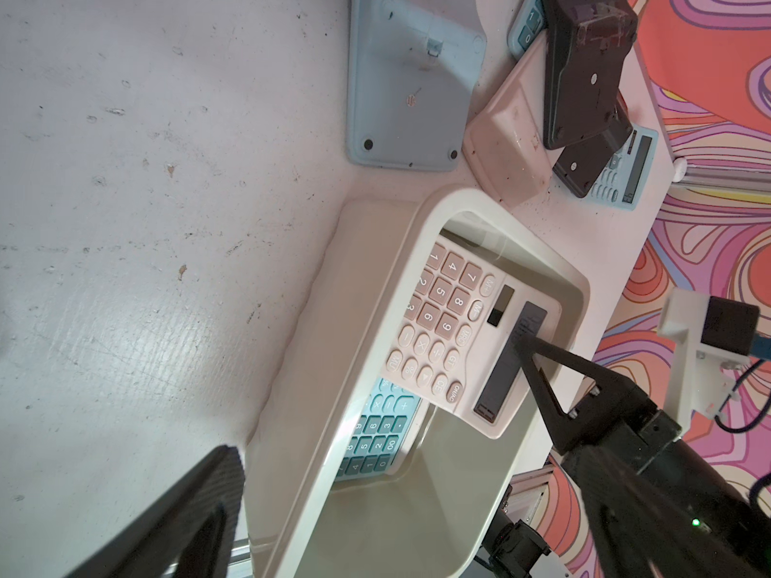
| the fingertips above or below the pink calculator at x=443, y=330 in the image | Below. |
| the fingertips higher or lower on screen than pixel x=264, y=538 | Higher. |
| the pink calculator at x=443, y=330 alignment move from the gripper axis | Right 1.2 centimetres and down 5.9 centimetres. |
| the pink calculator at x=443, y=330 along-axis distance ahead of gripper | 15.3 centimetres. |
